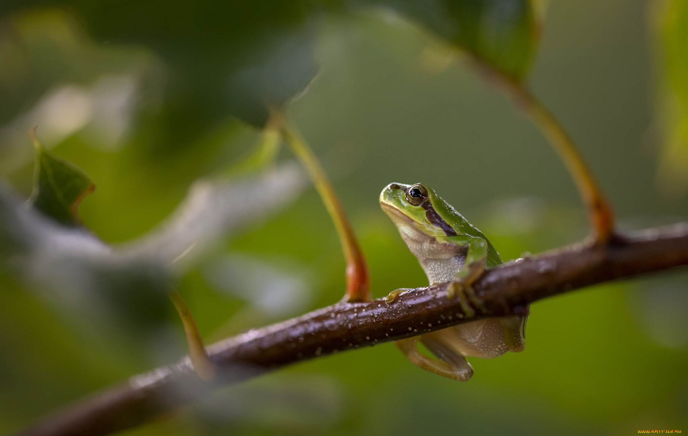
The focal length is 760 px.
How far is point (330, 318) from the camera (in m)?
0.116
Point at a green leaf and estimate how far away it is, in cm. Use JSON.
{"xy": [58, 186], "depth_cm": 11.4}
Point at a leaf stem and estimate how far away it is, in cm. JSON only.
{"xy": [334, 212], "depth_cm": 12.1}
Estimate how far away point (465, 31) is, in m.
0.126
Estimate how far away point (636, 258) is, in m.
0.099
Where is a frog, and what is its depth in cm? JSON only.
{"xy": [453, 268], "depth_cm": 14.2}
